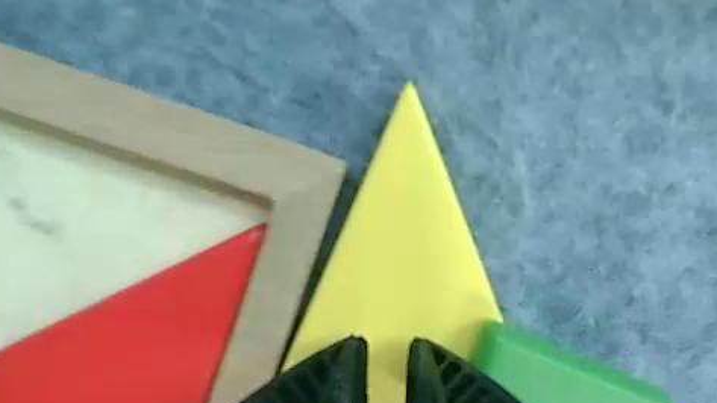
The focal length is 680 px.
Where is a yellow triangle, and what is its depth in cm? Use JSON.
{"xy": [405, 276], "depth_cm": 11.9}
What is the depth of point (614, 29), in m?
0.12
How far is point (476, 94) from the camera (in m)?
0.12
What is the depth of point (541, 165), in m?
0.12
